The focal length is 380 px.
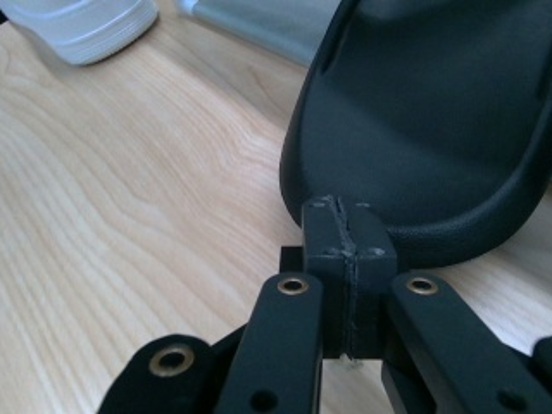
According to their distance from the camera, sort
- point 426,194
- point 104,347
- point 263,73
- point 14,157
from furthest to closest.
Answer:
point 14,157, point 263,73, point 104,347, point 426,194

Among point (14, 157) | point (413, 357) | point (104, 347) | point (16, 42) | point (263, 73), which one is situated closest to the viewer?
point (413, 357)

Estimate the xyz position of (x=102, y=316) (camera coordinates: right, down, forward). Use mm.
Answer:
(-73, 46, 164)

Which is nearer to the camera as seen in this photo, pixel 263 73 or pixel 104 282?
pixel 104 282

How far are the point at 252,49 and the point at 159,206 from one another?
0.385 ft

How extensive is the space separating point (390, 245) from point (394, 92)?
59 mm

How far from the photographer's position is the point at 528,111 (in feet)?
0.32

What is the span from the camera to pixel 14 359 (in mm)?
166

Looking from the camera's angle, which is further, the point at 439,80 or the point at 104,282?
the point at 104,282

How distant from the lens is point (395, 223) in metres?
0.09

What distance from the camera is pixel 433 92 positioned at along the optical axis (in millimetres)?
108

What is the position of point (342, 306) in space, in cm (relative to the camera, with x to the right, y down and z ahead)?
(1.4, 2.1, 7.7)

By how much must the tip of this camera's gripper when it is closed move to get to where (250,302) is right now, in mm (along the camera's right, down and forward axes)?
(-27, 31, 36)

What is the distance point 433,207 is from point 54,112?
10.25 inches

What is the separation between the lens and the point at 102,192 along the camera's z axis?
0.21 m

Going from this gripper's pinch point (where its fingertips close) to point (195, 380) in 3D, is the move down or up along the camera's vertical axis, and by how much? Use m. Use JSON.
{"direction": "down", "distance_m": 0.018}

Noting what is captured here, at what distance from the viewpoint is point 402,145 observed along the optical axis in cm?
10.2

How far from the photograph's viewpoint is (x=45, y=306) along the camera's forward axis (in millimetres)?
176

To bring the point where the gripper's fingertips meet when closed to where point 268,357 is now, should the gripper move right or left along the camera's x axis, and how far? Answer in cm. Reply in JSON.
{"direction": "left", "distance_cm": 1.9}

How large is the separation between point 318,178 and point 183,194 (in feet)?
0.33

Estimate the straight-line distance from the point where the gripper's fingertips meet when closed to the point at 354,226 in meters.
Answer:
0.03

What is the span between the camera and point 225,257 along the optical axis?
0.16 metres

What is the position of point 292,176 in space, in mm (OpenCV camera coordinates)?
(5, -9, 112)

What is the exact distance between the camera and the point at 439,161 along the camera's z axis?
9.6 cm

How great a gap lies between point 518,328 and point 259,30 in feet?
0.69

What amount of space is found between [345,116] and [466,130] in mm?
36
